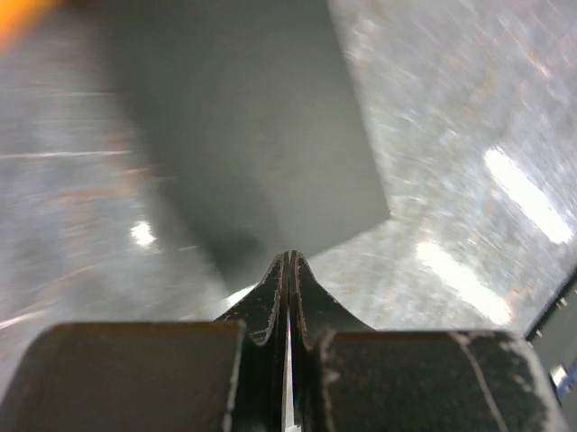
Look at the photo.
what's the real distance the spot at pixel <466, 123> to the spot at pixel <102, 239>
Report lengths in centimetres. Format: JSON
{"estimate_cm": 22.1}
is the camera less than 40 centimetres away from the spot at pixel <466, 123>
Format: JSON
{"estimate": true}
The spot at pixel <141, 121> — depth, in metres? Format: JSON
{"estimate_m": 0.169}
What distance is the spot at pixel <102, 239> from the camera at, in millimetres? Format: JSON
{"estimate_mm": 174}
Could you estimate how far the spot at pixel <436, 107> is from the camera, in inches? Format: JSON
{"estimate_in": 8.4}
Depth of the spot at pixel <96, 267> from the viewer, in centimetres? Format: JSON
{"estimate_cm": 17.6}
